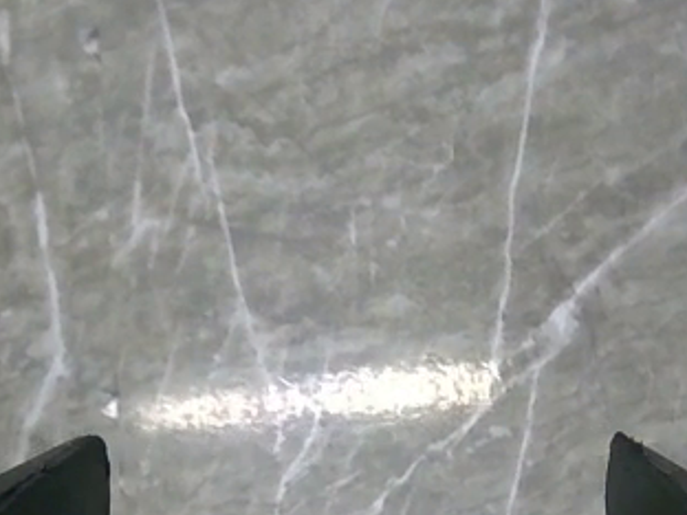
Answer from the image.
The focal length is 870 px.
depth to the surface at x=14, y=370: 0.473 meters
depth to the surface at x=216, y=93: 0.452 meters
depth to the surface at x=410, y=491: 0.382 meters
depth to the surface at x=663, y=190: 0.364 meters
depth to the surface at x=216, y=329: 0.432 meters
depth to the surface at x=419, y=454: 0.383 meters
